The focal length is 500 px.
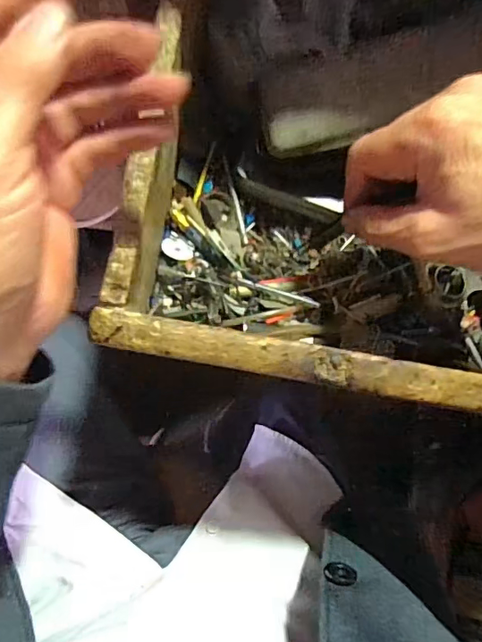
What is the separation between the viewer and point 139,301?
0.308 meters

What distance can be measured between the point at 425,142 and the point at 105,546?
1.211ft

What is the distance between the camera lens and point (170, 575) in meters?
0.386

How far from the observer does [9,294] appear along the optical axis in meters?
0.177

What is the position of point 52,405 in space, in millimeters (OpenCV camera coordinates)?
(-173, 78, 446)

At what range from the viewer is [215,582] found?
0.393 metres

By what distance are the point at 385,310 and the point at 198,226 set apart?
144 millimetres

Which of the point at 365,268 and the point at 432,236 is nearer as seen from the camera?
the point at 432,236

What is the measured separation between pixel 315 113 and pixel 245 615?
1.191ft

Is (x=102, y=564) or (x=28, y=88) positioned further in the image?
(x=102, y=564)

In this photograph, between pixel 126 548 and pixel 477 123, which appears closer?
pixel 477 123

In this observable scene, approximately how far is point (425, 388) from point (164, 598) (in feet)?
0.852

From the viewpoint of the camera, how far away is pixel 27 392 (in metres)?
0.221

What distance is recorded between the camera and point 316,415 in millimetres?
784

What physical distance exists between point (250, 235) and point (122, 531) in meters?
0.267

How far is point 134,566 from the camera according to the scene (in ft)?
1.275

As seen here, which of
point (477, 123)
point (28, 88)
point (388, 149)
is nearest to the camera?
point (28, 88)

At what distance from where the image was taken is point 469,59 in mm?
316

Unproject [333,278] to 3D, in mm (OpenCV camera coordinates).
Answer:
(66, -30, 371)

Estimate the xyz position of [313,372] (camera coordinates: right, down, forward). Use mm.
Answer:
(37, 27, 260)

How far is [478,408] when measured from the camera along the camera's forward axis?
26.6cm

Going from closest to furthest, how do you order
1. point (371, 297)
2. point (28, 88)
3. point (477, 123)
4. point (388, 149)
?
point (28, 88) → point (477, 123) → point (388, 149) → point (371, 297)

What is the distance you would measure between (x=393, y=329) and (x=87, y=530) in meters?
0.296
